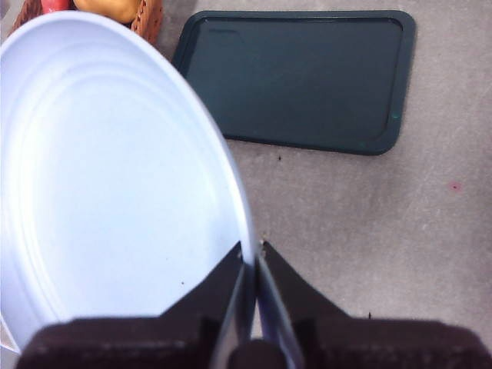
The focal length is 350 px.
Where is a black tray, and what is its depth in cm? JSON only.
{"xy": [313, 80], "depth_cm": 37.1}
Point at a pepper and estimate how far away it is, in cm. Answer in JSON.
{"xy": [124, 13], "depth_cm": 42.4}
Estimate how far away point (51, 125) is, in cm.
18.2
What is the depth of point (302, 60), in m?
0.383
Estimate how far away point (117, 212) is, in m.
0.174
